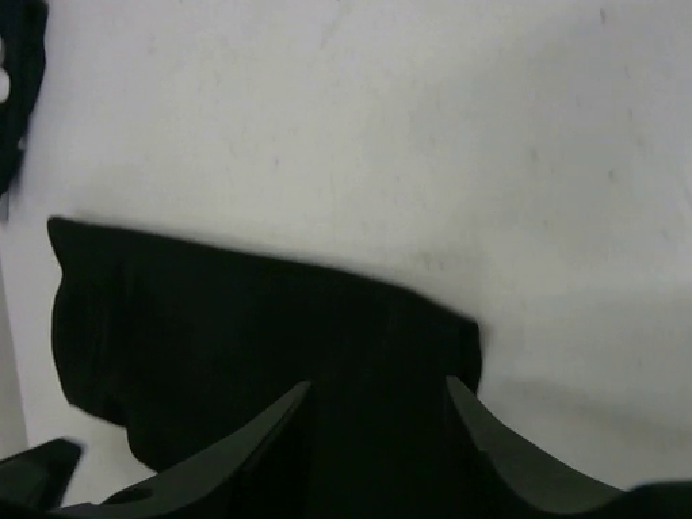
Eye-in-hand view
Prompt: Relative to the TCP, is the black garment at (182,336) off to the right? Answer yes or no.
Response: No

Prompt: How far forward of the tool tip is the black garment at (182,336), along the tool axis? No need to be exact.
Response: 5 inches

